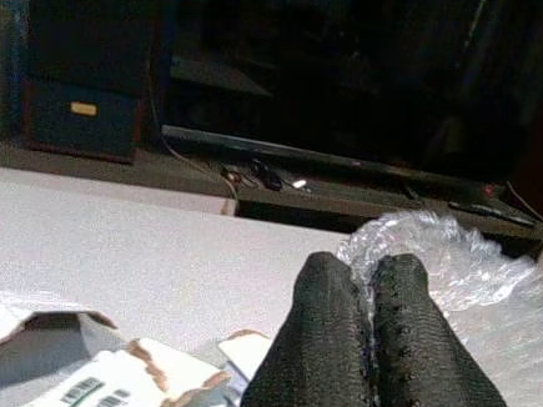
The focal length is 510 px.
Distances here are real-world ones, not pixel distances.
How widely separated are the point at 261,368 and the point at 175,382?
270mm

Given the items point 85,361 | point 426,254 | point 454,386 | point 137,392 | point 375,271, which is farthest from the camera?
point 85,361

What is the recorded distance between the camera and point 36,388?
33.9 cm

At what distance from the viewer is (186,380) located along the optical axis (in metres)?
0.321

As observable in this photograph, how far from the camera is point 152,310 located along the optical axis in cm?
45.1

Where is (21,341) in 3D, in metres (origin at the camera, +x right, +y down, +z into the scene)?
(-0.182, 0.102, 0.382)

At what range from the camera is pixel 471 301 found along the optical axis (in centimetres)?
11.3

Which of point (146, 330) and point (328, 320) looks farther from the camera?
point (146, 330)

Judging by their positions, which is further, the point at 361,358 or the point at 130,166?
the point at 130,166

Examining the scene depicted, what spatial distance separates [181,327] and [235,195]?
0.806 metres

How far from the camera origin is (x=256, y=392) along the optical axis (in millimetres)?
64

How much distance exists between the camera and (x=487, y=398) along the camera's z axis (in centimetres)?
6.0

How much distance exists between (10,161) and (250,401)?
118.2 centimetres

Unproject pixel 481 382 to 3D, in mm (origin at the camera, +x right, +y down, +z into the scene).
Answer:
(27, 23, 62)

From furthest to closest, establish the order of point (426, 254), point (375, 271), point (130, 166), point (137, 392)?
point (130, 166)
point (137, 392)
point (426, 254)
point (375, 271)

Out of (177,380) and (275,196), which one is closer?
(177,380)

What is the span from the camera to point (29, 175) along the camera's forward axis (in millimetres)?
1126

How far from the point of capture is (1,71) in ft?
4.025

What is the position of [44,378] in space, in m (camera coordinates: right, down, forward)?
(-0.153, 0.119, 0.350)

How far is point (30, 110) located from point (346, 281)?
1.166 m

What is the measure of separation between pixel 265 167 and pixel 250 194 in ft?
0.455

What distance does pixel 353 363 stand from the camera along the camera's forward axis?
0.063 metres

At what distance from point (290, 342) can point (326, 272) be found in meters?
0.020
